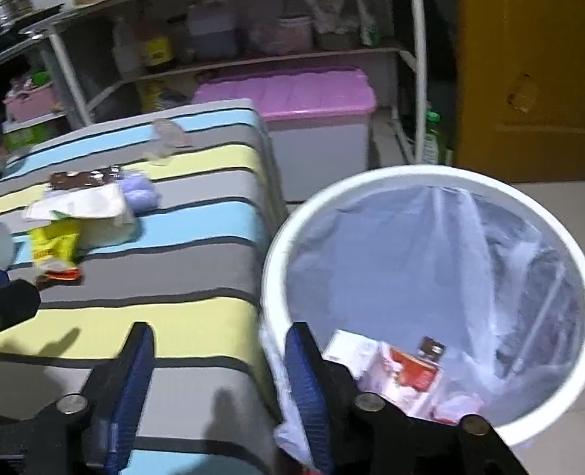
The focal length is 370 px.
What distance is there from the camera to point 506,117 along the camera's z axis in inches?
40.65

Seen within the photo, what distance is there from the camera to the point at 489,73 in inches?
37.10

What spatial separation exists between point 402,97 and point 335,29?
0.358 meters

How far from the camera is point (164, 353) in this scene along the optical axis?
21.0 centimetres

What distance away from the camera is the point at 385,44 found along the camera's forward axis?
111.1 cm

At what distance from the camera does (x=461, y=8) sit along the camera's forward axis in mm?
826

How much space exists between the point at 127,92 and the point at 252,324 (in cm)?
134.1

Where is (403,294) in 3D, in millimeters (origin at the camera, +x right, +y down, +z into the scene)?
(111, 55, 349)

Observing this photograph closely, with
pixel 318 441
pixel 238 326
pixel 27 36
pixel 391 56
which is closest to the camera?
pixel 318 441

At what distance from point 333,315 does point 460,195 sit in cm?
15.8

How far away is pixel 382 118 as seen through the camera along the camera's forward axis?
1431mm

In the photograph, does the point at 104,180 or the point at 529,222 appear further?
the point at 104,180

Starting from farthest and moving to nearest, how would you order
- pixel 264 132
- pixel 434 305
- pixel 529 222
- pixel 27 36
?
pixel 27 36 → pixel 264 132 → pixel 434 305 → pixel 529 222

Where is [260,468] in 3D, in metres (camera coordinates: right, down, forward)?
(-0.012, 0.125, 0.172)

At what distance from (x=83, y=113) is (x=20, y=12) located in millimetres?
544

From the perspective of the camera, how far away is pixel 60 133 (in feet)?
3.460

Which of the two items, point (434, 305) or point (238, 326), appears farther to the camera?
point (434, 305)

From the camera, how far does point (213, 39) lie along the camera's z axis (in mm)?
1148

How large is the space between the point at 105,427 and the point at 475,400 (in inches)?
12.53

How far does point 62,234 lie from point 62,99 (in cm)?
94.9

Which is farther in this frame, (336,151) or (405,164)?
(405,164)

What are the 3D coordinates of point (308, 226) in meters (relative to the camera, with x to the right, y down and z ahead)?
(0.012, -0.009, 0.288)

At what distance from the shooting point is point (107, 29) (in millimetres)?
1119
